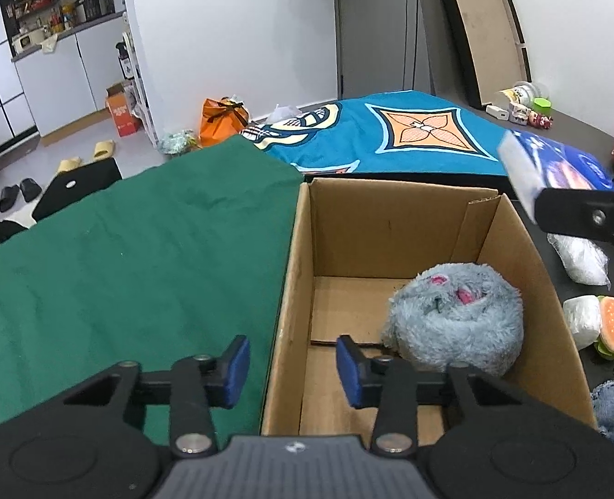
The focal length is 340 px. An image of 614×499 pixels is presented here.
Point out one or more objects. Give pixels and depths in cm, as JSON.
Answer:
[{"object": "cloth", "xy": [115, 253], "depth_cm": 34.7}, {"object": "plush", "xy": [455, 317], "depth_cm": 17.6}, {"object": "box", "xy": [414, 239], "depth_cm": 25.6}]

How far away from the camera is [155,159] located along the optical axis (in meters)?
1.414

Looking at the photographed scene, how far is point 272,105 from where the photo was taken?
1.495 meters

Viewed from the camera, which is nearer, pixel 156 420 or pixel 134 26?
pixel 156 420

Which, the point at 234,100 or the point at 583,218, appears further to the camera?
the point at 234,100

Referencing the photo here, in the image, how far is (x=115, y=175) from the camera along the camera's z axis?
99.9 centimetres

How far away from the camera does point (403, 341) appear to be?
0.619 ft

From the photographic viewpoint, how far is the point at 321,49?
1444 mm

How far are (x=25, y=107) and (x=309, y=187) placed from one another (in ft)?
9.769

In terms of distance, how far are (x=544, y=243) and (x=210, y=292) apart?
349 mm

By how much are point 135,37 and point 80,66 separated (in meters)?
1.102

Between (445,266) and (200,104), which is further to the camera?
(200,104)

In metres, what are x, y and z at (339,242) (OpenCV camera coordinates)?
(0.025, -0.006, 0.266)

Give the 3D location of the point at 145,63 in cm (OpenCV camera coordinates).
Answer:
(-64.1, -75.6, 112.0)

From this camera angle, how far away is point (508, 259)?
20.5cm

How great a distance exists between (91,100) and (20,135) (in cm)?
86.9

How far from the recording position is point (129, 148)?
1564 millimetres

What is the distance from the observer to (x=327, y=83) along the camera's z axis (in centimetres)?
157.9
